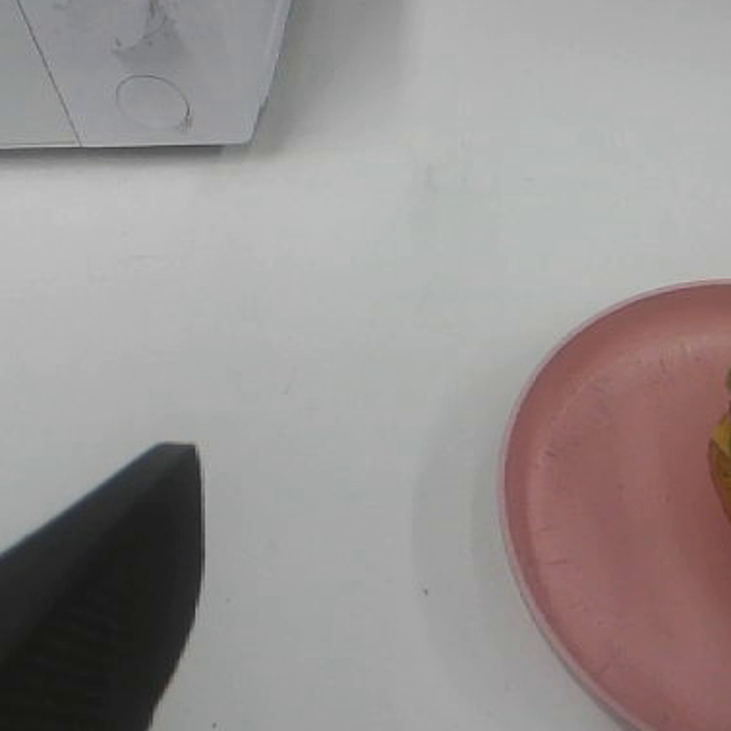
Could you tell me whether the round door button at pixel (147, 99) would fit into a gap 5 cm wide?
yep
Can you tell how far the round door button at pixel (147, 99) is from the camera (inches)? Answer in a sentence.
Seen from the camera, the round door button at pixel (147, 99) lies at a depth of 19.8 in.
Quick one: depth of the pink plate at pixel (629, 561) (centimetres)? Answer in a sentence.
Along the camera's viewing axis, the pink plate at pixel (629, 561) is 36.6 cm out.
